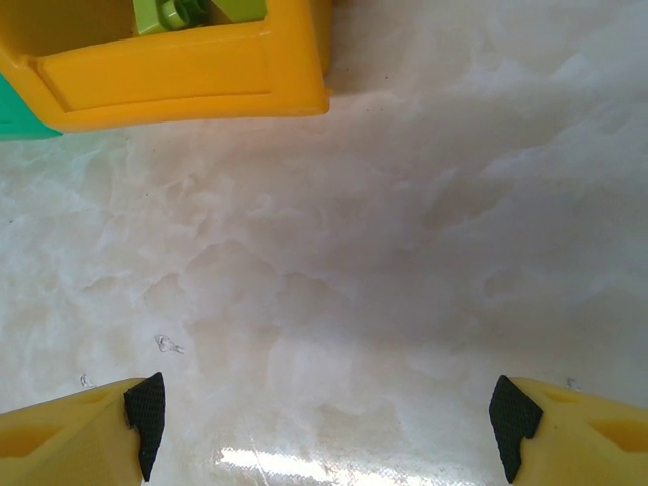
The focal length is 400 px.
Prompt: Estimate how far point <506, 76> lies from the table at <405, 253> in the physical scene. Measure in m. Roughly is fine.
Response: About 0.07 meters

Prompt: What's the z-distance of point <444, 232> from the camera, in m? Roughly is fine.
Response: About 0.13 meters

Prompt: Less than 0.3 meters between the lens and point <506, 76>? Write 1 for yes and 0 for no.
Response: 1

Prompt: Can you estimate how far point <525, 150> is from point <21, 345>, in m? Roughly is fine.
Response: About 0.25 meters

